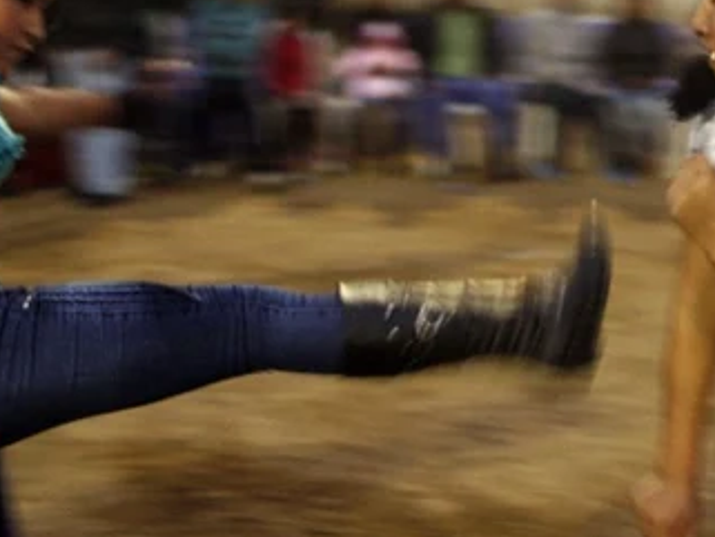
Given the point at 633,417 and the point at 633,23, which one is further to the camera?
the point at 633,23

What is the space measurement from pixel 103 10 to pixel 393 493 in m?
5.39

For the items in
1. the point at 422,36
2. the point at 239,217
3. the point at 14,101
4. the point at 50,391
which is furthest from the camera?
the point at 422,36

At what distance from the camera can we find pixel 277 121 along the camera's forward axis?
28.5ft

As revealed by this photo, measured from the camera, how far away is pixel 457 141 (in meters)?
9.09

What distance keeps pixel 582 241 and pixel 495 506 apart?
1944mm

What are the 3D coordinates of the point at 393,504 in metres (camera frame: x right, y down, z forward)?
(0.11, 0.74, 3.77)

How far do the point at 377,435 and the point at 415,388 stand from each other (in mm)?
522

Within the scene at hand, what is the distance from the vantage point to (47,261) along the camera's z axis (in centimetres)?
670

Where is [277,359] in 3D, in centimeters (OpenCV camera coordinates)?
(-12, 14, 182)

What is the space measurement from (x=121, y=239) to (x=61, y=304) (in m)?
5.44

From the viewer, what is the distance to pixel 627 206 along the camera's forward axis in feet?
26.5

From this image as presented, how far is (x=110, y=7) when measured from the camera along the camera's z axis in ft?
27.3

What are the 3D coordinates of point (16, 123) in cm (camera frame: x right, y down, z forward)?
(-62, -27, 233)

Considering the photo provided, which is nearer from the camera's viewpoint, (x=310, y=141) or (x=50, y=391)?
(x=50, y=391)

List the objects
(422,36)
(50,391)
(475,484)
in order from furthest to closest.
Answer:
(422,36) > (475,484) > (50,391)

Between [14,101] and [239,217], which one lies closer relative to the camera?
[14,101]

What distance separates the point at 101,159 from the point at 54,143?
0.46 m

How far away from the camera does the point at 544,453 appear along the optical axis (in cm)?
412

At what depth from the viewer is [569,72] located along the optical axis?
898 centimetres

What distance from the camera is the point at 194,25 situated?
8.59 m

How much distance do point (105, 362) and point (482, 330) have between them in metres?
0.55

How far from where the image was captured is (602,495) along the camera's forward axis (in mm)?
3786
